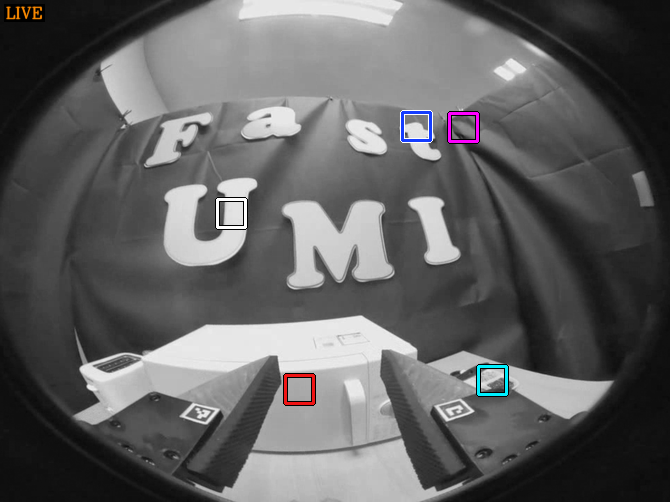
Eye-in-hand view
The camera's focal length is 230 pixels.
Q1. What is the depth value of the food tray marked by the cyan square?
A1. 39.2 cm

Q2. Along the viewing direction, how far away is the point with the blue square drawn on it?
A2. 101.0 cm

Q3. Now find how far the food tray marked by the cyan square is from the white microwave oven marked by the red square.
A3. 53.7 cm

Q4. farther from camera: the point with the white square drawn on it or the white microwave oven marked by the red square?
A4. the point with the white square drawn on it

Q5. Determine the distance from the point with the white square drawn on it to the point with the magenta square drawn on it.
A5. 138.8 cm

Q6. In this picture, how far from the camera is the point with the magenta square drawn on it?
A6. 100.4 cm

